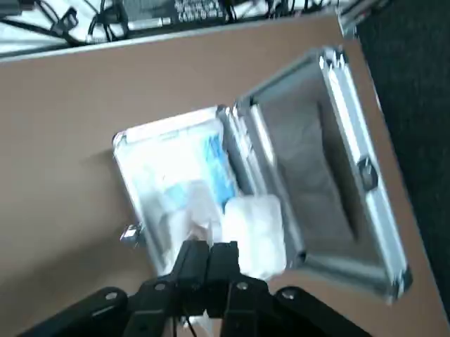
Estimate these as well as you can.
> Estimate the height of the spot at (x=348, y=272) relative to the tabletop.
around 0.209m
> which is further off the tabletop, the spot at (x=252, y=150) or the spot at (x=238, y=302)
the spot at (x=238, y=302)
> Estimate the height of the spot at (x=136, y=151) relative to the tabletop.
around 0.097m
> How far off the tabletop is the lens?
around 0.455m
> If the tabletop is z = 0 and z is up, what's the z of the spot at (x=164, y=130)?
around 0.103m
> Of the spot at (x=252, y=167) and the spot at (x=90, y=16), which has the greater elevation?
the spot at (x=252, y=167)
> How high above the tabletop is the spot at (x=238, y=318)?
around 0.378m
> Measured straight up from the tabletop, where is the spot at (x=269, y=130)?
around 0.139m
